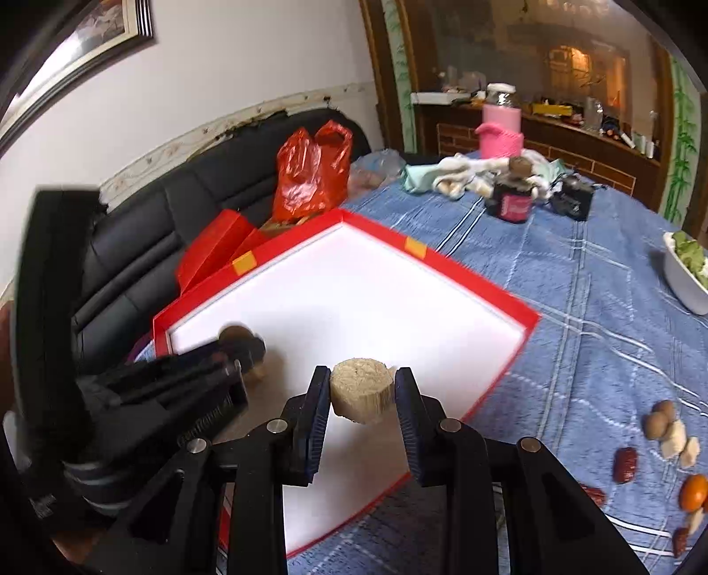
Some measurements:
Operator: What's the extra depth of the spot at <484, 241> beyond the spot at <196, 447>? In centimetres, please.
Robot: ~22.7 cm.
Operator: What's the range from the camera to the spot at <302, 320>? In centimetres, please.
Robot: ~23.6 cm.
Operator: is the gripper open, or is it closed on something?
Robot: it's closed on a pale, round chunk.
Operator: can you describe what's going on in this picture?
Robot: a black gripper holds a pale round chunk over a white tray with a red rim, on a table with a blue denim-look cloth, with jars, a bowl of greens and small nut- and fruit-like items around, and a black padded seat behind.
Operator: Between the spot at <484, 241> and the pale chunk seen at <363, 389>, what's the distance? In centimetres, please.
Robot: ~25.4 cm.
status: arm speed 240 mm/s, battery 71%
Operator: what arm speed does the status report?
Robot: 240 mm/s
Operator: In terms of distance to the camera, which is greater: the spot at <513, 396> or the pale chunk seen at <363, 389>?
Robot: The spot at <513, 396>.
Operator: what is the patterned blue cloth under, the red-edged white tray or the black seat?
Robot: the red-edged white tray
